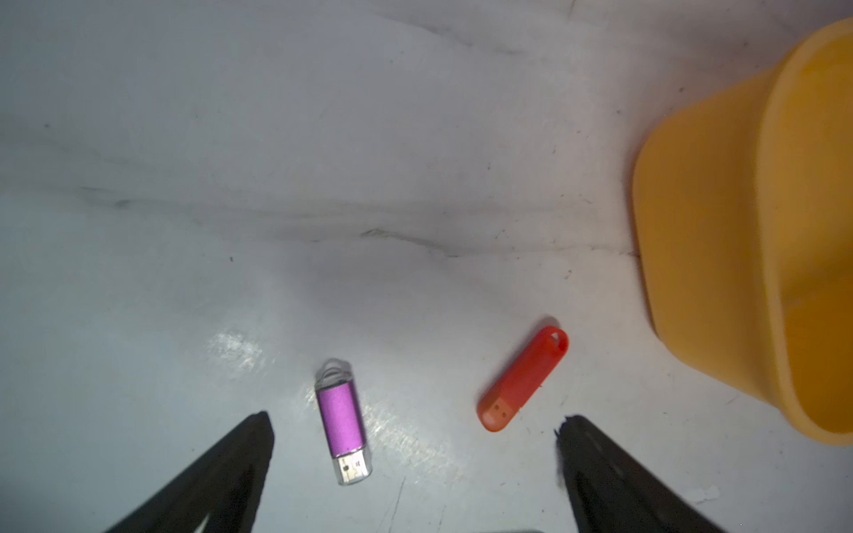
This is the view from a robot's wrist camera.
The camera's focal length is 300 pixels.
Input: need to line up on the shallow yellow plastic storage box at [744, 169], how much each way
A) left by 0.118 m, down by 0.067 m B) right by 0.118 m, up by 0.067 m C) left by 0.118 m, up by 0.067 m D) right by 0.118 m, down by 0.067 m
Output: B
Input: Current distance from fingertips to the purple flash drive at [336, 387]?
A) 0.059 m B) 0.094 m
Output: A
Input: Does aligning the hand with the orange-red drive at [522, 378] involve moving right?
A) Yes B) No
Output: A
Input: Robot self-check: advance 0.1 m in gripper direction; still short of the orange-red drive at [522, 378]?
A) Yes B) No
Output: B
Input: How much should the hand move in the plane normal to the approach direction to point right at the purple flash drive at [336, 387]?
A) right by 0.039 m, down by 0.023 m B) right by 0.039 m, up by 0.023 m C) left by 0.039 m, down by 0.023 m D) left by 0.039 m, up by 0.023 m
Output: C
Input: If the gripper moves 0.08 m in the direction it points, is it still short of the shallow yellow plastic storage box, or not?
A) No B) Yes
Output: A
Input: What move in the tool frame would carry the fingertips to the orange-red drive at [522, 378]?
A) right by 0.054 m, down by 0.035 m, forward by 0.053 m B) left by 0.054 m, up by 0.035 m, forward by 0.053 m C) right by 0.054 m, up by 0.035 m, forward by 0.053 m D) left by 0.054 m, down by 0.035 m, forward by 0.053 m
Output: A
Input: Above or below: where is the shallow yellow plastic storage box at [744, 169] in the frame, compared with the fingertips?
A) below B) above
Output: B
